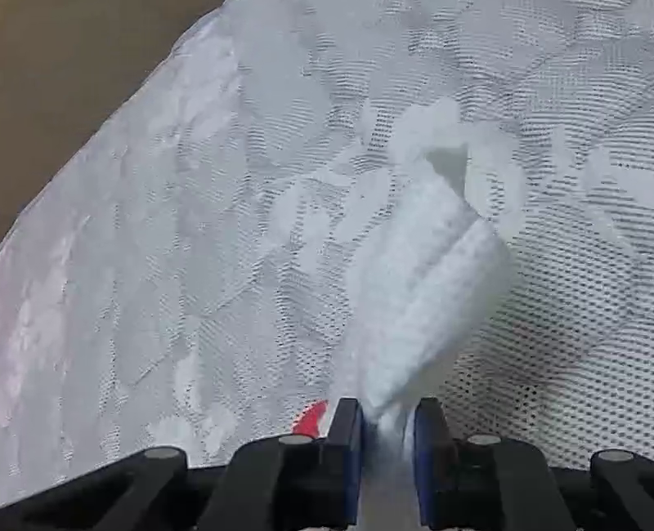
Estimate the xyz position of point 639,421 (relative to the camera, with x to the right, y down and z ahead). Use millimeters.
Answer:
(95, 48, 165)

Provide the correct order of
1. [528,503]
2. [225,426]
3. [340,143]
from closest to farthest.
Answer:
[528,503] → [225,426] → [340,143]

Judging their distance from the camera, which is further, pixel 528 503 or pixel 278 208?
pixel 278 208

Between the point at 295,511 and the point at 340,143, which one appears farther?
the point at 340,143

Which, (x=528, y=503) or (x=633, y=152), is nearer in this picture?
(x=528, y=503)

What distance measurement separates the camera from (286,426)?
26.0 cm

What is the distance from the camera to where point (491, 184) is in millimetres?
249

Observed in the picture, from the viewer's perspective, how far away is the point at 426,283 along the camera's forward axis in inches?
5.28

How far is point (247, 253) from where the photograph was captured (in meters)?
0.338

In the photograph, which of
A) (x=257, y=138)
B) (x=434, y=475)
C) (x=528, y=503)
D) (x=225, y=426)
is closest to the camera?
(x=528, y=503)

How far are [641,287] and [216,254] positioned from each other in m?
0.244

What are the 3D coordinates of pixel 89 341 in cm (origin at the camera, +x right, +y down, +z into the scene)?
(-17.2, 5.3, 41.6)

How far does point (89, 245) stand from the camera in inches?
19.37

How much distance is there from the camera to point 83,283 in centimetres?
46.6

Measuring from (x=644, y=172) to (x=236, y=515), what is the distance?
19.5 centimetres

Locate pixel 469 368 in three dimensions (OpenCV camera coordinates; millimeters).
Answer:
(52, 38, 216)

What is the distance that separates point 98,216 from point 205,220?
17.3 centimetres

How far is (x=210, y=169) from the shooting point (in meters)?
0.416

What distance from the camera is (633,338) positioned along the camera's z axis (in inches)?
7.07

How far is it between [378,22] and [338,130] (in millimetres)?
92

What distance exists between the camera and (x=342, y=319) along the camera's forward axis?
26.8 centimetres

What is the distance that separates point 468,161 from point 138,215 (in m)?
0.283
